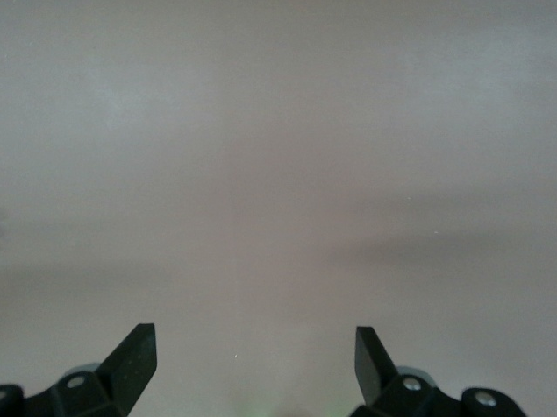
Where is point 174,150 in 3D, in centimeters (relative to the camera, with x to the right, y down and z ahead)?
(-16.9, -9.5, 55.1)

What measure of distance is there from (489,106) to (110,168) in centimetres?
62.1

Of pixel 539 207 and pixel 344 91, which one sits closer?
pixel 344 91

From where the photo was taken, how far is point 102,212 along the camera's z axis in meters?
0.57

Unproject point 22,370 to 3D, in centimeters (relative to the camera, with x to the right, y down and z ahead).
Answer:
(-48.7, 30.8, 64.3)

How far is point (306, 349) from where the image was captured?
0.63 m

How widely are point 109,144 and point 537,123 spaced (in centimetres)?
69.2

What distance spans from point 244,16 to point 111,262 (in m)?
0.46

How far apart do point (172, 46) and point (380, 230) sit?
44.5 centimetres

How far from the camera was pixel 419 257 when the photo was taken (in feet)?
1.94

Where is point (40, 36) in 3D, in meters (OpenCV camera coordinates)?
(-0.360, -0.261, 0.514)

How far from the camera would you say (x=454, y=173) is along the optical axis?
55.8 centimetres

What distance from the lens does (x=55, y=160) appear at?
556 mm

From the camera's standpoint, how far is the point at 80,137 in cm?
54.7

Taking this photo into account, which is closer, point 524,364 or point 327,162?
point 327,162

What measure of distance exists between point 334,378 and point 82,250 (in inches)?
20.47

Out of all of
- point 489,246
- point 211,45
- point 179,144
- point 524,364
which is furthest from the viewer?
point 524,364

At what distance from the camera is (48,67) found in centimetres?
52.4

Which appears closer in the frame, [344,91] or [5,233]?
[344,91]

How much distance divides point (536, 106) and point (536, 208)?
0.559ft

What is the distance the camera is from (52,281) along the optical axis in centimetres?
60.3

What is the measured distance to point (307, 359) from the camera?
636mm

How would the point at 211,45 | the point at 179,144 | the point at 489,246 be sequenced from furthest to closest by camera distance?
the point at 489,246, the point at 179,144, the point at 211,45
